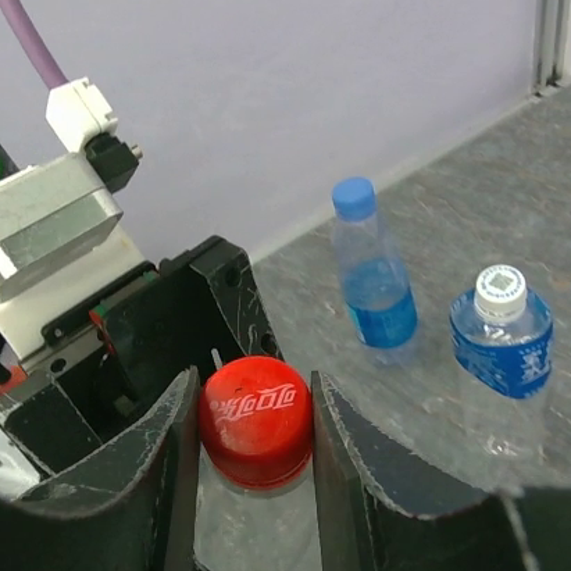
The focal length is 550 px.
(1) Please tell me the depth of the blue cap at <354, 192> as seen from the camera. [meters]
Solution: roughly 0.416 meters
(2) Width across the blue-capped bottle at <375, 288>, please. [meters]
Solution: roughly 0.057 meters
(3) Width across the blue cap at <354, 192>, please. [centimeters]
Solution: roughly 3.2 centimeters
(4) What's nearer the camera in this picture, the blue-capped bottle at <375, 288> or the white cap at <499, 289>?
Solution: the white cap
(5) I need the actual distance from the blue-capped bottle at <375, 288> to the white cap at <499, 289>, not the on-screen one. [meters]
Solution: roughly 0.143 meters
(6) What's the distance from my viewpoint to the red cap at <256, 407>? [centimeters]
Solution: roughly 13.0 centimeters
